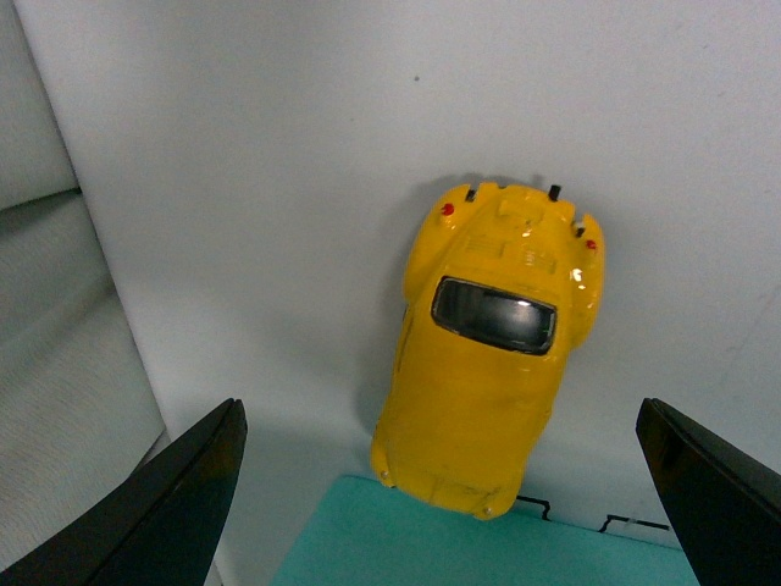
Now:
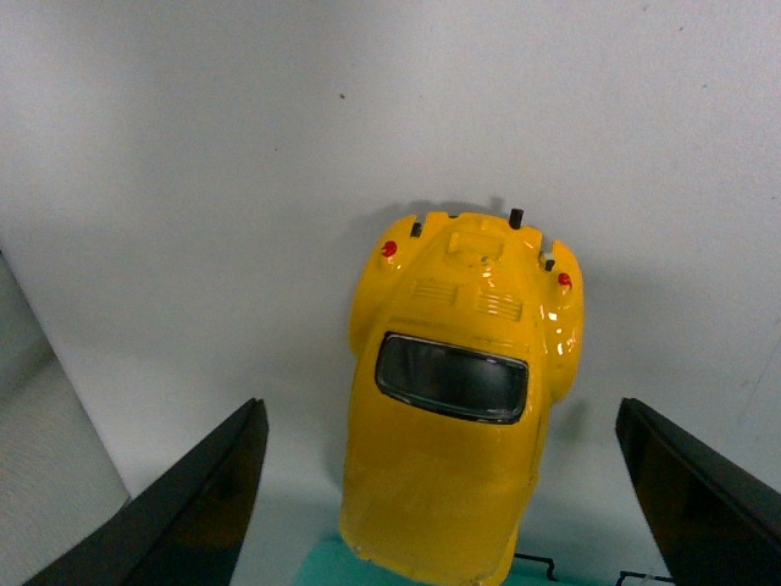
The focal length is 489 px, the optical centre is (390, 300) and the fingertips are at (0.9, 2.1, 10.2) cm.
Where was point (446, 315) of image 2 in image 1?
[493, 265]
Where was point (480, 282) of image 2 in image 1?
[522, 241]
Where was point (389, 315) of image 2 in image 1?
[446, 263]
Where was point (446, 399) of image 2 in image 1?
[489, 332]
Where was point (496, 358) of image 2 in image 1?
[532, 302]
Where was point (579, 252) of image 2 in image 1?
[603, 224]
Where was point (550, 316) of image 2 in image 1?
[576, 274]
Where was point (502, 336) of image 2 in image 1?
[538, 285]
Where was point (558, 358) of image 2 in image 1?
[580, 308]
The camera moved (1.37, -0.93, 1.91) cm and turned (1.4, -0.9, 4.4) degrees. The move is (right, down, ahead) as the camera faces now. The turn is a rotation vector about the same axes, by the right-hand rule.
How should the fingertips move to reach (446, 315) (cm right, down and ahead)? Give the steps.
Match in image 1: (493, 265)
Lens distortion: small
With the camera's turn undone = (493, 265) rotated by (-1.4, 0.9, -4.4) degrees = (498, 269)
Parallax in x = 498 − 446 = 52 px
Pixels from centre = 498 − 390 = 108 px
Depth = (focal length × move right − pixels from centre × move ahead) ÷ parallax = (489 × 1.37 − 108 × 1.91) ÷ 52 = (669.93 − 206.28) ÷ 52 = 463.65 ÷ 52 = 8.9 cm
Right of the camera = (x − centre x) × depth ÷ focal length = (446 − 390) × 8.9 ÷ 489 = 1.0 cm
Down from the camera = (y − centre y) × depth ÷ focal length = (315 − 300) × 8.9 ÷ 489 = 0.3 cm
From the fingertips = (right, down, depth) − fingertips = (1.0, 0.3, 8.9) − (0.9, 2.1, 10.2) = (0.1, -1.8, -1.3) cm
Between the fingers? no
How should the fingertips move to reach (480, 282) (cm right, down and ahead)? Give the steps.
Match in image 1: (522, 241)
Lens distortion: small
With the camera's turn undone = (522, 241) rotated by (-1.4, 0.9, -4.4) degrees = (525, 243)
Parallax in x = 525 − 480 = 45 px
Pixels from centre = 525 − 390 = 135 px
Depth = (focal length × move right − pixels from centre × move ahead) ÷ parallax = (489 × 1.37 − 135 × 1.91) ÷ 45 = (669.93 − 257.85) ÷ 45 = 412.08 ÷ 45 = 9.2 cm
Right of the camera = (x − centre x) × depth ÷ focal length = (480 − 390) × 9.2 ÷ 489 = 1.7 cm
Down from the camera = (y − centre y) × depth ÷ focal length = (282 − 300) × 9.2 ÷ 489 = -0.3 cm
From the fingertips = (right, down, depth) − fingertips = (1.7, -0.3, 9.2) − (0.9, 2.1, 10.2) = (0.8, -2.4, -1.0) cm
Between the fingers? no
